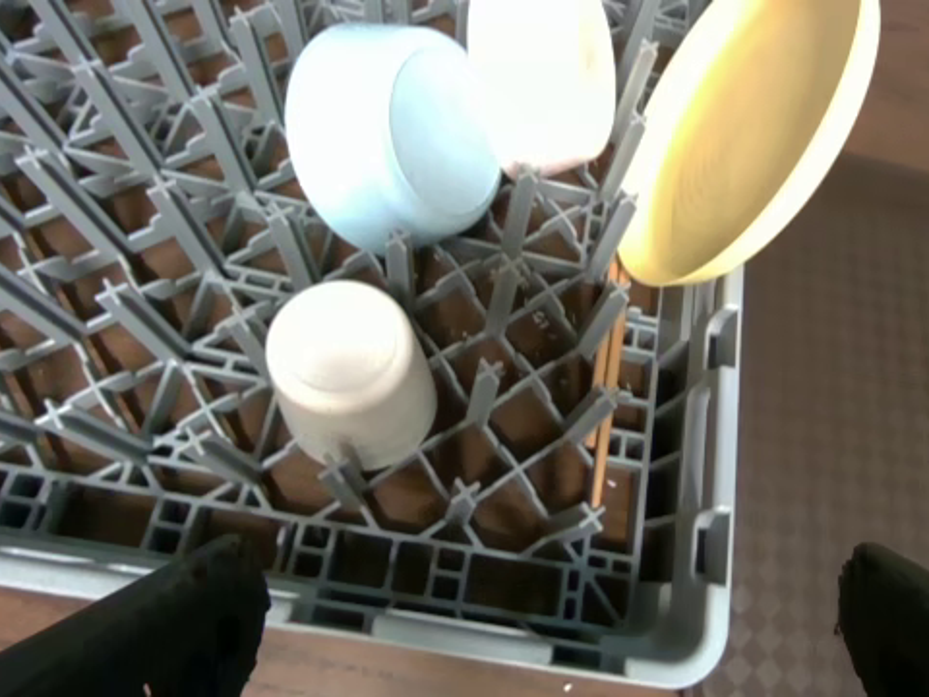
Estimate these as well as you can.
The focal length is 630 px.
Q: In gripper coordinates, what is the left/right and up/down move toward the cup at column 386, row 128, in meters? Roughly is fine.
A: 0.07 m to the left and 0.04 m up
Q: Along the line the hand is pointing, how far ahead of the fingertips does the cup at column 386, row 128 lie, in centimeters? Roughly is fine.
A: 22 cm
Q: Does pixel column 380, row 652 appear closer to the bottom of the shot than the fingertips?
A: yes
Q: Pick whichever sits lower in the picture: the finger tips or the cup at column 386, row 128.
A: the finger tips
